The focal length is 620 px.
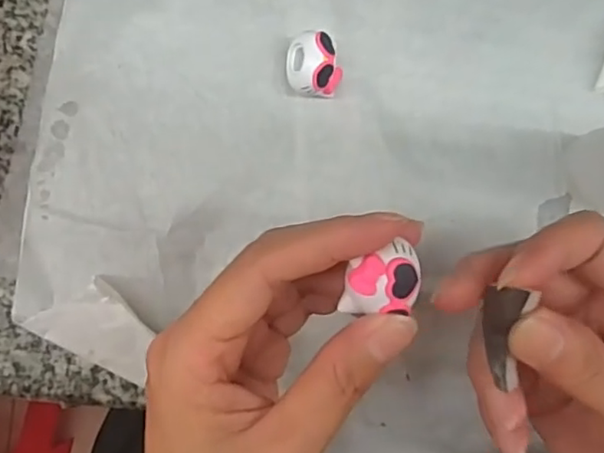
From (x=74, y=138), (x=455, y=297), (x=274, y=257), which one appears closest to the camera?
(x=274, y=257)

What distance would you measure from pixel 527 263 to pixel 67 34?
20.1 centimetres

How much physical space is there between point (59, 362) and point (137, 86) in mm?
119

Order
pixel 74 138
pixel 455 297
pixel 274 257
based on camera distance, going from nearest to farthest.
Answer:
1. pixel 274 257
2. pixel 455 297
3. pixel 74 138

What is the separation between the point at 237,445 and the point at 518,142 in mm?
170

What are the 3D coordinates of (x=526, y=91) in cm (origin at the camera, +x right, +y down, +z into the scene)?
(9.5, -5.7, 26.0)

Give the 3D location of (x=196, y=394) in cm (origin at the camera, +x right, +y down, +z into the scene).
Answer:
(-2.9, 4.5, 16.9)

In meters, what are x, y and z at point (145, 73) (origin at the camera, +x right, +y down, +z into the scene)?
(-0.065, -0.063, 0.251)

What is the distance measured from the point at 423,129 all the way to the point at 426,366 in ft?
0.321

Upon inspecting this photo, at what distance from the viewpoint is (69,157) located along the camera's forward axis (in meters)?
0.244

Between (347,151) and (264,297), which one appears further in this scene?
(347,151)

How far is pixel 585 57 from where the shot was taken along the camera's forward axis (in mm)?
258

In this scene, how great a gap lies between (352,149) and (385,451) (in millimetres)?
124

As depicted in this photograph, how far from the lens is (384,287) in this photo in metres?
0.173

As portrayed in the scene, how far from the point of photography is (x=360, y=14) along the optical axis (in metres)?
0.261

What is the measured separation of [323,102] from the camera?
258 millimetres

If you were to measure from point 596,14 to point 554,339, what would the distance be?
15.5 centimetres

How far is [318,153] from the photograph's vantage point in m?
0.257

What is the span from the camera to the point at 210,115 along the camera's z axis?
0.822 feet

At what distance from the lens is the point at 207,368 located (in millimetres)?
168

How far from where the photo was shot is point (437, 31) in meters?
0.260

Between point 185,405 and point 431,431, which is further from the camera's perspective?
point 431,431

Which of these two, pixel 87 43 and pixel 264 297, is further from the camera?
pixel 87 43
